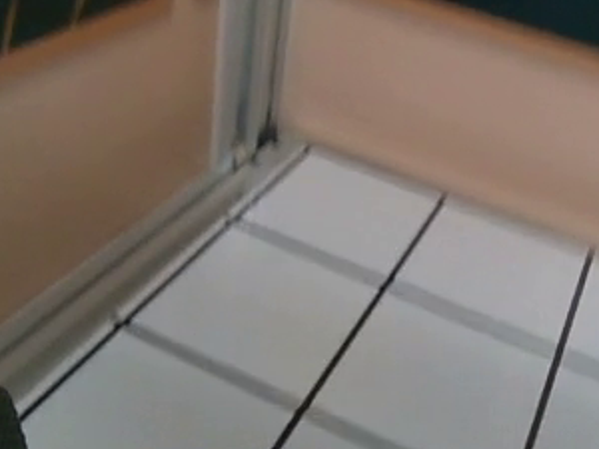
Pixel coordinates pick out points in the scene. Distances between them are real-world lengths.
distance the point at (90, 438) to the point at (164, 322) - 72 mm
the point at (152, 364) camera depth - 385 mm
the point at (164, 322) depth (from camera) - 407 mm
measured distance the point at (228, 324) to the point at (152, 364) - 43 mm
measured depth of the point at (304, 262) - 452 mm
the point at (42, 190) depth value - 427 mm
the point at (228, 324) depth estimate - 409 mm
